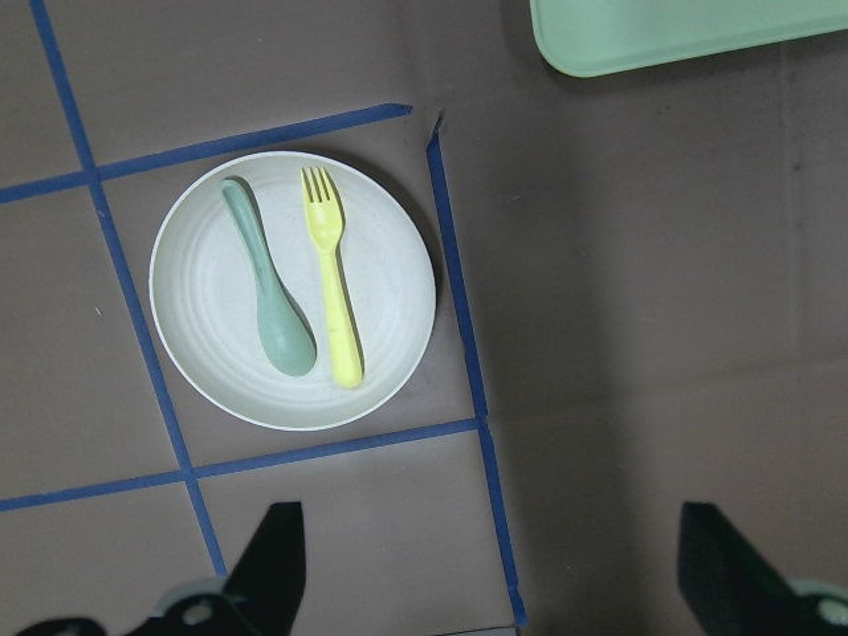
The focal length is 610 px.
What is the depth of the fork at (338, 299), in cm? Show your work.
Physical size ≈ 15.7 cm
Opposite edges: (316, 169), (353, 386)
Size in pixels = sqrt((353 - 316)^2 + (386 - 169)^2) = 220 px
Depth = focal length * physical size / size in pixels = 610 * 15.7 / 220 = 43.5 cm
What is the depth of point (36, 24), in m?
0.409
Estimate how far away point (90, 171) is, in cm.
43.4
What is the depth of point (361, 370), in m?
0.454
